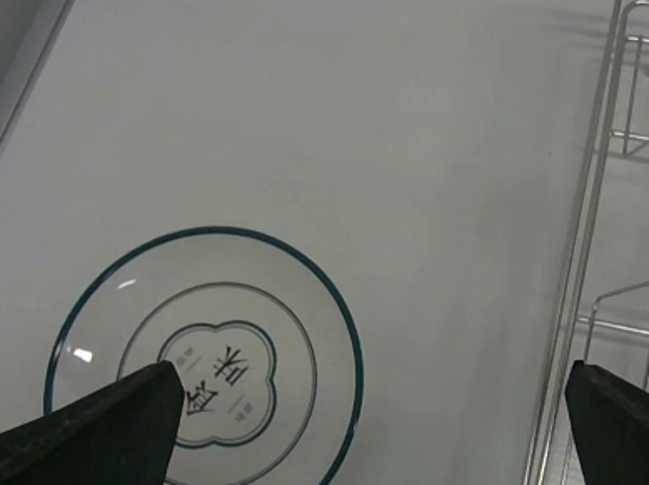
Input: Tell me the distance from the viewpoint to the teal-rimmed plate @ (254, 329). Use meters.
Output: 0.377
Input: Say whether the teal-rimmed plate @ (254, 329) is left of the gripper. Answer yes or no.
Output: yes
